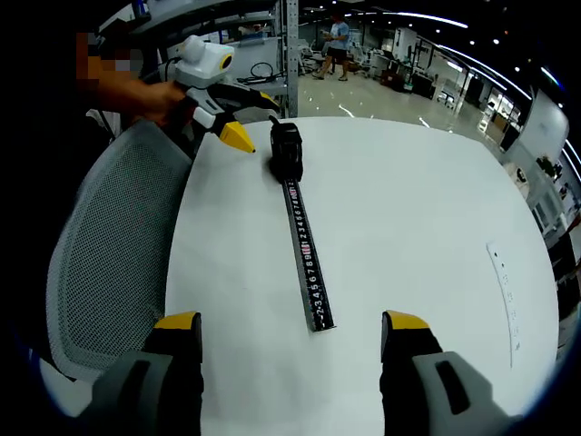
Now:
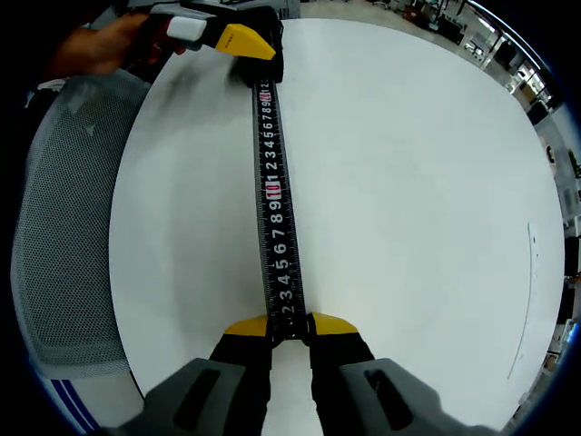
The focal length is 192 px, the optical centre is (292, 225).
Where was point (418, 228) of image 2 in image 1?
[389, 265]
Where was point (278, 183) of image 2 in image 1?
[308, 245]
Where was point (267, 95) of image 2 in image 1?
[293, 191]
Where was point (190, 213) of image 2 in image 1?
[250, 263]
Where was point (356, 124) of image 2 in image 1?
[347, 210]
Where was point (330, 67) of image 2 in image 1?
[329, 168]
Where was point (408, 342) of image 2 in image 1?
hidden
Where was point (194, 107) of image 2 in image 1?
[242, 193]
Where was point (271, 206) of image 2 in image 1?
[307, 257]
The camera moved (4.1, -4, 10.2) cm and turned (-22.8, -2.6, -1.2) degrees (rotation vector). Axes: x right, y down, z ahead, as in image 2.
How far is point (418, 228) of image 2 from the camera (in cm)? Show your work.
In image 1: (389, 265)
Lens distortion: too large to triangulate
Estimated depth ≈ 13.1 cm
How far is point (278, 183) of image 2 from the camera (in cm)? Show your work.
In image 1: (308, 245)
Lens distortion: small
With the camera's turn undone = (308, 245) rotated by (22.8, 2.6, 1.2) degrees = (318, 167)
Disparity in x = 318 − 278 = 40 px
Pixels from centre = 318 − 292 = 26 px
Depth = (focal length × move right − pixels from centre × move ahead) ÷ disparity = (192 × 4.1 − 26 × 10.2) ÷ 40 = (787.2 − 265.2) ÷ 40 = 522 ÷ 40 = 13.1 cm
